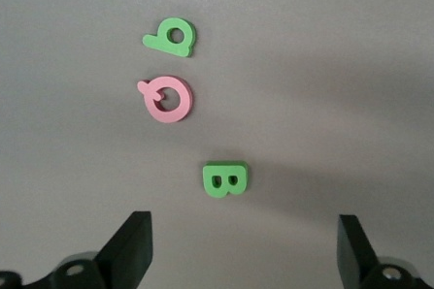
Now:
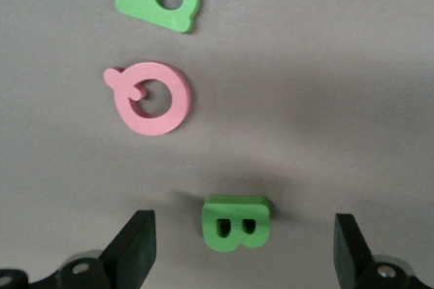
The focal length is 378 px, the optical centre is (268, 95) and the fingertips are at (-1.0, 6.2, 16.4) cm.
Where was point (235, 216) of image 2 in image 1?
[224, 174]
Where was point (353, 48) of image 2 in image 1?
[295, 62]
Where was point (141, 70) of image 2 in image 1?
[160, 81]
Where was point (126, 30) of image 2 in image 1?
[150, 56]
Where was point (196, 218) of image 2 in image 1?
[199, 175]
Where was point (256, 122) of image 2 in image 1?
[235, 112]
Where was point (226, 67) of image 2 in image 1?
[214, 78]
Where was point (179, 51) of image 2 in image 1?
[184, 68]
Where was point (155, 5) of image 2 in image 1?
[167, 40]
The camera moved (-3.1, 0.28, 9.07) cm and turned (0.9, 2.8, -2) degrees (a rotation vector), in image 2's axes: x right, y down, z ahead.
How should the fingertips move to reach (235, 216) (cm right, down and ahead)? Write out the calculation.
Match in image 1: (224, 174)
Lens distortion: small
Without the rotation = (224, 174) rotated by (-0.9, -2.8, 2) degrees = (202, 179)
Disparity in y = 179 − 216 = -37 px
Pixels from centre = 179 − 95 = 84 px
Depth = (focal length × move down − pixels from centre × move ahead) ÷ disparity = (378 × 0.28 − 84 × 9.07) ÷ (-37) = (105.84 − 761.88) ÷ (-37) = -656.04 ÷ (-37) = 17.7 cm
Right of the camera = (x − centre x) × depth ÷ focal length = (235 − 268) × 17.7 ÷ 378 = -1.5 cm
Down from the camera = (y − centre y) × depth ÷ focal length = (216 − 95) × 17.7 ÷ 378 = 5.7 cm
Offset = (right, down, depth) − fingertips = (-1.5, 5.7, 17.7) − (-1.0, 6.2, 16.4) = (-0.5, -0.5, 1.3) cm
Between the fingers? maybe
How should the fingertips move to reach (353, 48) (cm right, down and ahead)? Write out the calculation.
Match in image 1: (295, 62)
Lens distortion: small
Without the rotation = (295, 62) rotated by (-0.9, -2.8, 2) degrees = (277, 69)
Disparity in x = 277 − 353 = -76 px
Pixels from centre = 277 − 268 = 9 px
Depth = (focal length × move right − pixels from centre × move ahead) ÷ disparity = (378 × (-3.1) − 9 × 9.07) ÷ (-76) = (-1171.8 − 81.63) ÷ (-76) = -1253.43 ÷ (-76) = 16.5 cm
Right of the camera = (x − centre x) × depth ÷ focal length = (353 − 268) × 16.5 ÷ 378 = 3.7 cm
Down from the camera = (y − centre y) × depth ÷ focal length = (48 − 95) × 16.5 ÷ 378 = -2.1 cm
Offset = (right, down, depth) − fingertips = (3.7, -2.1, 16.5) − (-1.0, 6.2, 16.4) = (4.7, -8.3, 0.1) cm
Between the fingers? no
